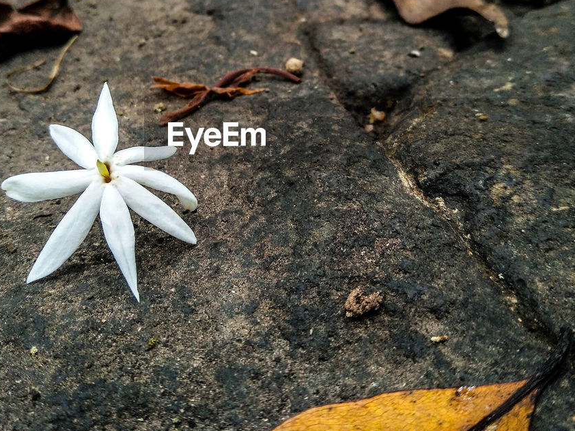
### Identify whichever of the small twig at (218, 89) and the white flower lies farther from the camera.
the small twig

### Identify whichever of the surface at (339, 224) and the dark brown leaf at (4, 29) lies farther from the camera.
the dark brown leaf at (4, 29)

### Identify whichever of the surface at (423, 358) and the surface at (401, 94) lies farther from the camera.
the surface at (401, 94)

### distance from camera to the surface at (117, 158)?
0.155 m

### Not the pixel distance, the real one: how far is the white flower at (103, 193) from the small twig at (218, 89)?
0.047 m

